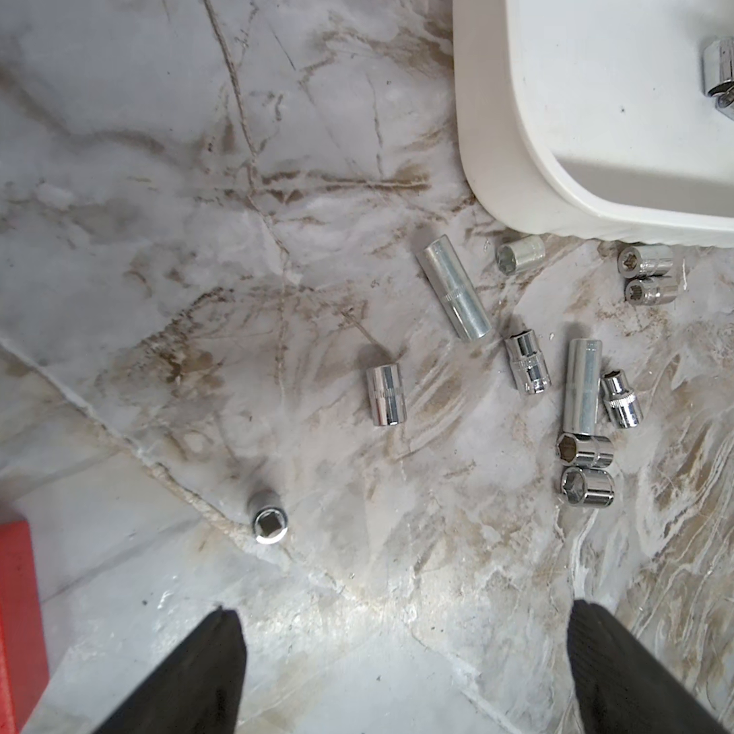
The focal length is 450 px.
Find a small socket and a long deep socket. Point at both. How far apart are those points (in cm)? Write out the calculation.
Small socket: at (583, 450), depth ~ 23.5 cm
Long deep socket: at (583, 349), depth ~ 24.1 cm
Offset across the image ~ 4.9 cm
Depth offset = 24.1 - 23.5 = 0.6 cm
Distance = sqrt(offset across the image**2 + depth offset**2) = sqrt(4.9**2 + 0.6**2) = 4.9 cm
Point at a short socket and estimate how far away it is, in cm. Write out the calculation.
Pixel: (529, 366)
Edge pixels: (518, 334), (536, 393)
Size in the image = sqrt((536 - 518)**2 + (393 - 334)**2) = 62 px
Physical size ~ 2.9 cm
Distance from the camera = focal length * physical size / size in the image = 450 * 2.9 / 62 = 21.0 cm
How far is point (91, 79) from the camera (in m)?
0.17
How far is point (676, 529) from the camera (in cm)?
28.0
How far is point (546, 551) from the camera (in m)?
0.24
